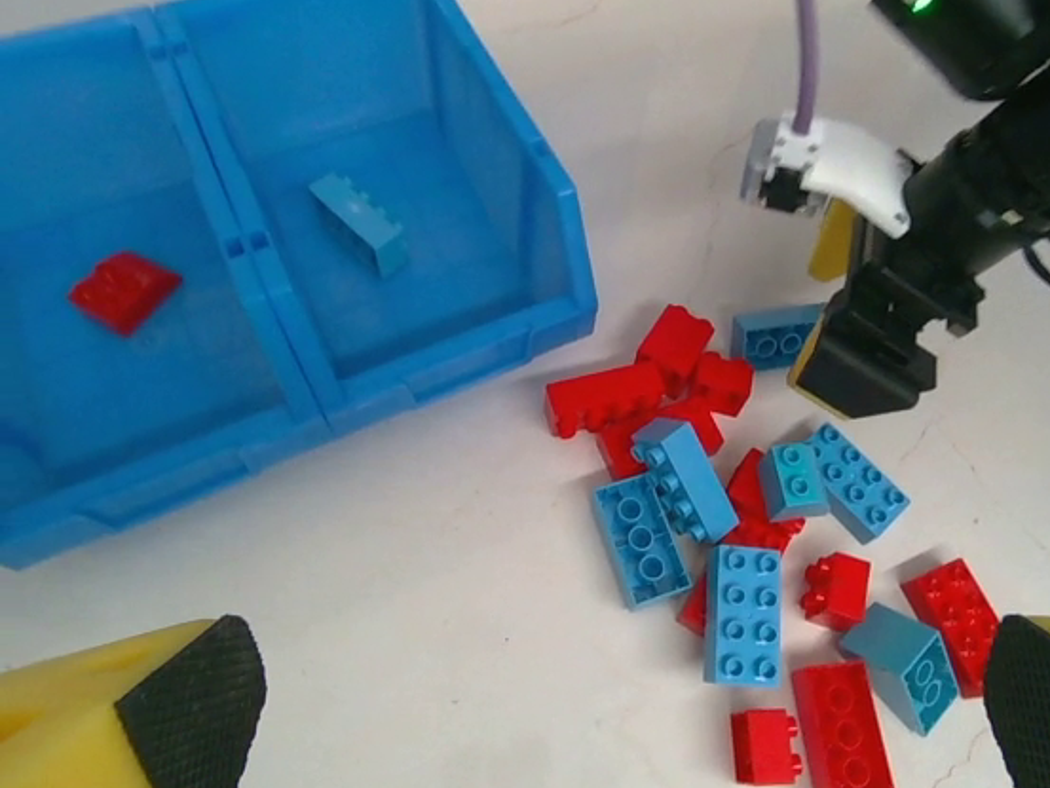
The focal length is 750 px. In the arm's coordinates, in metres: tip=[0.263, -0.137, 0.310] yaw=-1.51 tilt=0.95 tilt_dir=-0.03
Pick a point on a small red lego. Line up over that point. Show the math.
Small red lego: pixel (128, 285)
Where the gripper would land: (547, 752)
Error right in the picture ≈ -0.244 m
Error up in the picture ≈ 0.235 m
Picture right, in the arm's axes = (cos(yaw), sin(yaw)) = (cos(-1.51), sin(-1.51)) = (0.061, -0.998)
Picture up, in the arm's axes = (-sin(yaw), cos(yaw)) = (0.998, 0.061)
Move = error right · picture right + error up · picture up = -0.244 · (0.061, -0.998) + 0.235 · (0.998, 0.061) = (0.220, 0.258) m
Target = tip + move = (0.263, -0.137) + (0.220, 0.258) = (0.483, 0.121) m
Distance to move = √(0.220² + 0.258²) = 0.339 m
Lined up before moving (within 0.02 m)? 0.339 ≥ 0.02, so no
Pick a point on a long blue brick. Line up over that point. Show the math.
Long blue brick: pixel (652, 574)
Where the gripper would land: (547, 752)
Error right in the picture ≈ 0.052 m
Error up in the picture ≈ 0.083 m
Picture right, in the arm's axes = (cos(yaw), sin(yaw)) = (cos(-1.51), sin(-1.51)) = (0.061, -0.998)
Picture up, in the arm's axes = (-sin(yaw), cos(yaw)) = (0.998, 0.061)
Move = error right · picture right + error up · picture up = 0.052 · (0.061, -0.998) + 0.083 · (0.998, 0.061) = (0.086, -0.047) m
Target = tip + move = (0.263, -0.137) + (0.086, -0.047) = (0.349, -0.184) m
Distance to move = √(0.086² + (-0.047)²) = 0.098 m
Lined up before moving (within 0.02 m)? 0.098 ≥ 0.02, so no
